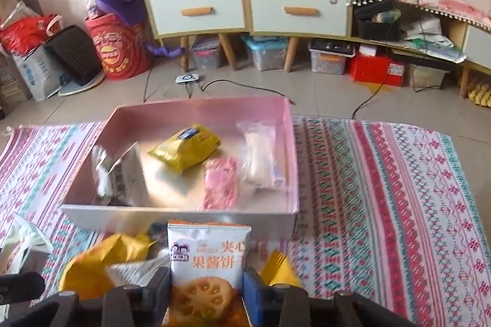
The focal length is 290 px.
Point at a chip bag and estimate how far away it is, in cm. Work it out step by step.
Pixel: (187, 148)
Edge pixels: (176, 133), (196, 164)
Size in pixels = √((196 - 176)² + (164 - 133)²) = 37 px
Real size ≈ 4.7 cm
Distance from the camera = focal length · real size / size in pixels = 290 · 4.7 / 37 = 36.8 cm
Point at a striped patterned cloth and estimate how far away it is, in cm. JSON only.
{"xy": [390, 226], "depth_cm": 26.9}
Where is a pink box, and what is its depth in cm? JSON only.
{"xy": [176, 196], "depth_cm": 34.0}
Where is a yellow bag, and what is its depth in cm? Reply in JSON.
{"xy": [84, 276], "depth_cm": 24.5}
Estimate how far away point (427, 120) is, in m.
0.84
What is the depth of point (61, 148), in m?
0.44
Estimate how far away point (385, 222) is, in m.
0.27
